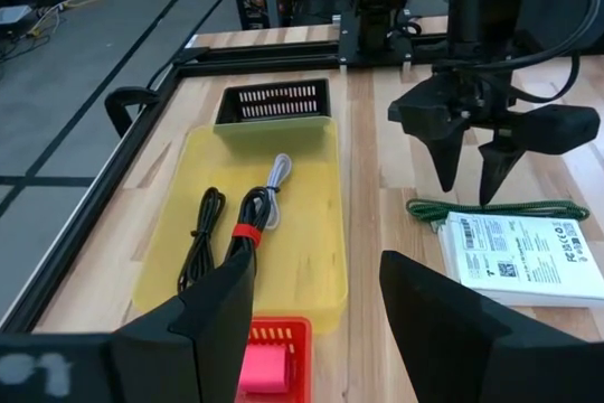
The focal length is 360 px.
**For alignment with the yellow bin @ (x=326, y=168), would you move the gripper left or right?**
right

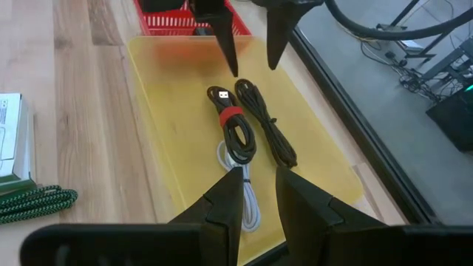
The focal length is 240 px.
**For alignment with the red strap @ (x=230, y=114), would you move the gripper left or right?**
left

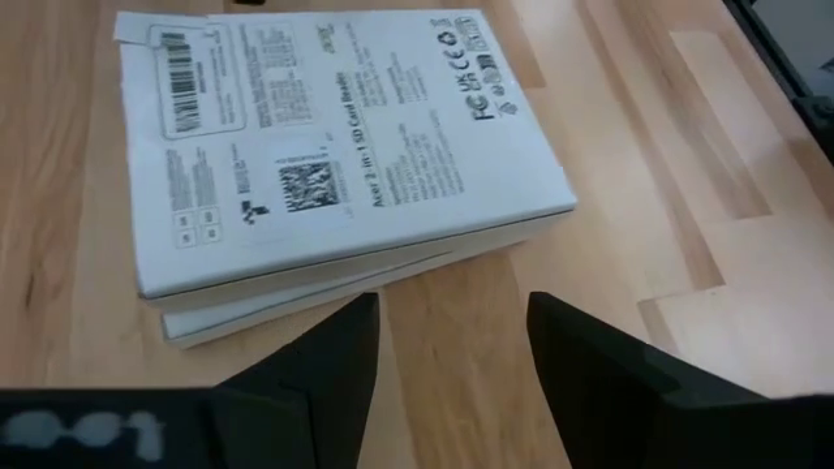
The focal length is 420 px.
**For alignment with the packet, would you move the gripper left or right?**
left

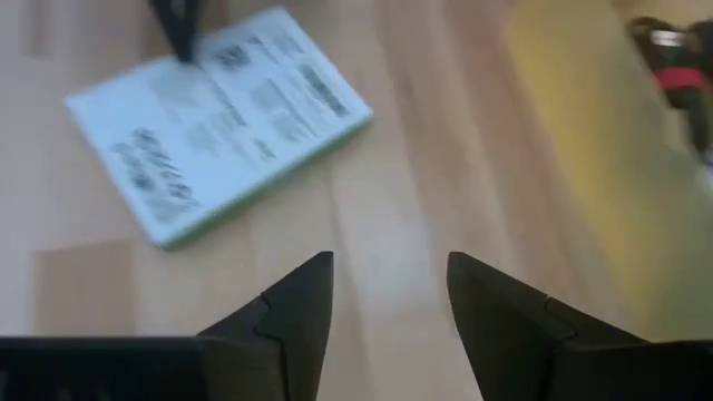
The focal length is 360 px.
**For alignment with the packet, would you move the gripper left or right?**
left

